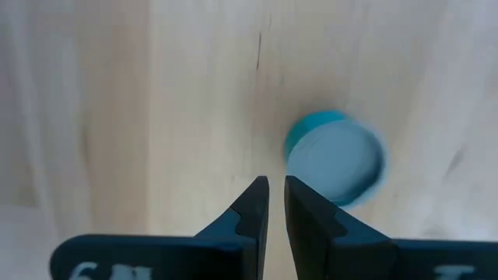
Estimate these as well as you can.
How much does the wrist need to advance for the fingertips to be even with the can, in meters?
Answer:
0.062 m more.
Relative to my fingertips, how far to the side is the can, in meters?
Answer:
0.047 m to the right to line up with the can.
